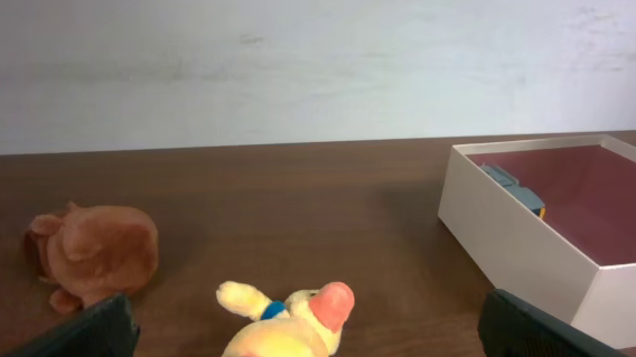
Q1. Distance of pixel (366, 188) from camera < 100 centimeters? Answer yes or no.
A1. yes

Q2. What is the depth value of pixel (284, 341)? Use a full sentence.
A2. Pixel (284, 341) is at a depth of 20.8 centimeters.

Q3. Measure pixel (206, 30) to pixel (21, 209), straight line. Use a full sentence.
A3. Pixel (206, 30) and pixel (21, 209) are 33.1 centimeters apart.

